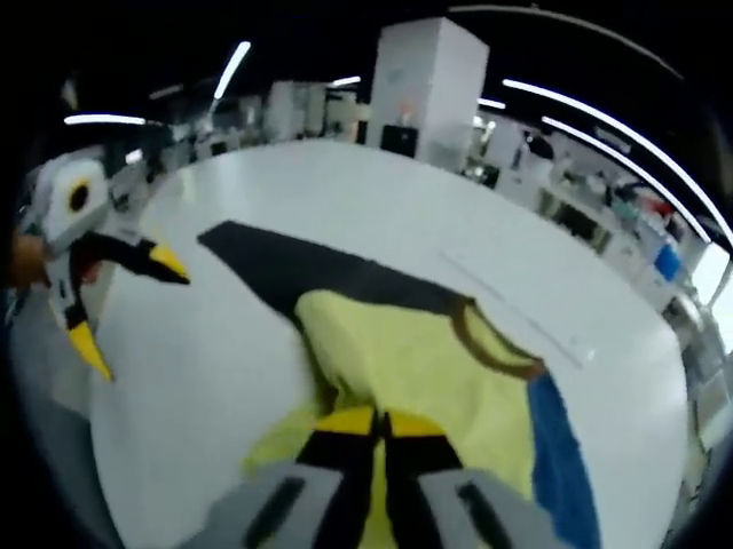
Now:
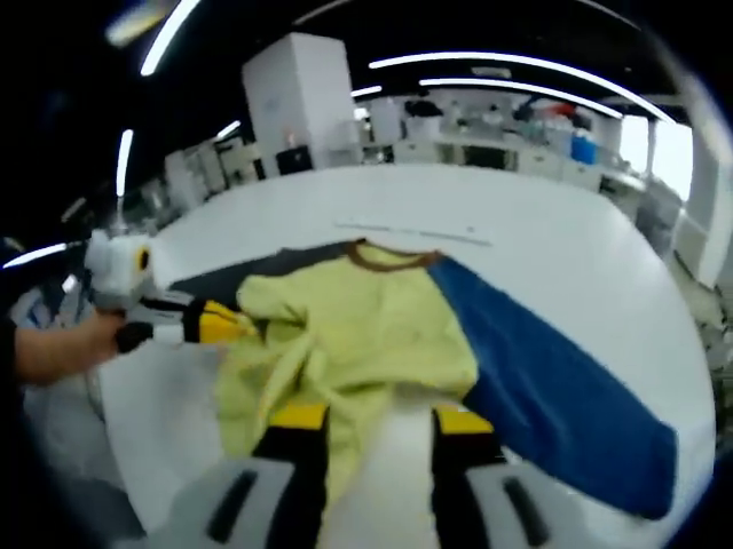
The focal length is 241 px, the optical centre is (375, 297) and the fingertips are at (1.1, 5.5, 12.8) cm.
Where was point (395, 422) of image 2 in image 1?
out of view
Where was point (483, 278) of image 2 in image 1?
[568, 418]
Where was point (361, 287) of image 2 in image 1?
[455, 375]
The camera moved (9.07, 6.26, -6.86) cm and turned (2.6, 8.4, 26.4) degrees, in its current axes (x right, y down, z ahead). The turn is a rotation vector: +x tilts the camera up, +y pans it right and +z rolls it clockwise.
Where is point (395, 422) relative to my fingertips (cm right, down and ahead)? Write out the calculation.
Same point in image 1: out of view, so can't triangulate
Depth ≈ 16.2 cm
Right of the camera ≈ 1.5 cm
Down from the camera ≈ 9.3 cm
Offset = (right, down, depth) - fingertips = (1.5, 9.3, 16.2) - (1.1, 5.5, 12.8) = (0.4, 3.8, 3.4) cm
Would the fingertips close on that exact spot? no
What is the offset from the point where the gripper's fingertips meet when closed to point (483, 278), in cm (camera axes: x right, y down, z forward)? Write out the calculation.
Same point in image 1: (568, 418)
Lens distortion: too large to triangulate
Depth ≈ 27.5 cm
Right of the camera ≈ 13.3 cm
Down from the camera ≈ -2.4 cm
Offset = (right, down, depth) - fingertips = (13.3, -2.4, 27.5) - (1.1, 5.5, 12.8) = (12.2, -7.9, 14.7) cm
Would the fingertips close on that exact spot? no
